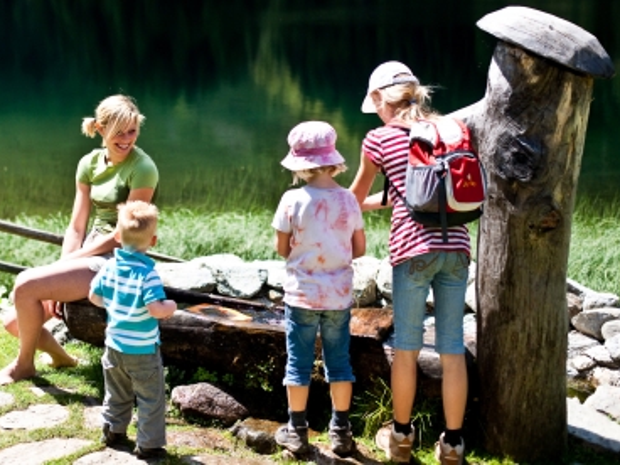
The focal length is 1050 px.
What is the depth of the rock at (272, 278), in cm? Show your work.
Endpoints: (251, 262), (285, 262)
Actual size: about 23.6 cm
Apparent size = 285 - 251 = 34 px
Distance = focal length * actual size / apparent size = 1050 * 23.6 / 34 = 728.8 cm
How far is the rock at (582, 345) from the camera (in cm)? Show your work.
Endpoints: (567, 343), (600, 343)
Actual size: about 20.3 cm
Apparent size = 600 - 567 = 33 px
Distance = focal length * actual size / apparent size = 1050 * 20.3 / 33 = 645.9 cm
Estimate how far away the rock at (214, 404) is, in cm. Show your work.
Endpoints: (171, 393), (248, 412)
Actual size: about 38.9 cm
Apparent size = sqrt((248 - 171)^2 + (412 - 393)^2) = 79 px
Distance = focal length * actual size / apparent size = 1050 * 38.9 / 79 = 517.0 cm
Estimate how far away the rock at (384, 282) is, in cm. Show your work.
Endpoints: (386, 257), (386, 299)
Actual size: about 27.8 cm
Apparent size = 299 - 257 = 42 px
Distance = focal length * actual size / apparent size = 1050 * 27.8 / 42 = 695.0 cm
